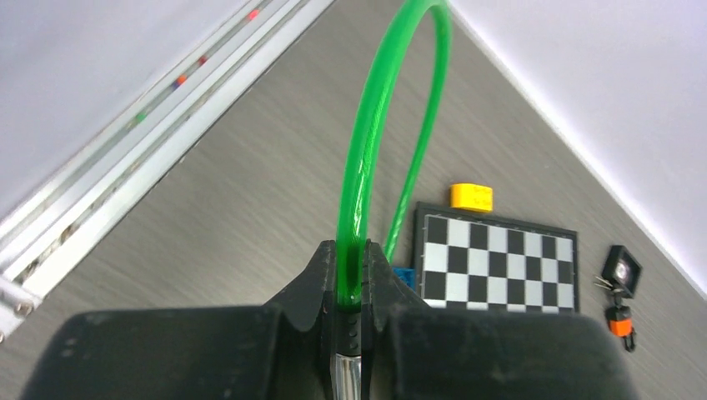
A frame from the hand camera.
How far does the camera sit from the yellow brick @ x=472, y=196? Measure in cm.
Maybe 48.3 cm.

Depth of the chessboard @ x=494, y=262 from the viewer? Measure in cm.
It's roughly 50.5 cm from the lens.

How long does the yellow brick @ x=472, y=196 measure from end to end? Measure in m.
Around 0.059 m, longest side.

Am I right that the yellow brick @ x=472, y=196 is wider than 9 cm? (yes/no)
no

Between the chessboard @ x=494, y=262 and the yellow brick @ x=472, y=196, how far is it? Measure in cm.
About 10.3 cm, straight-line.

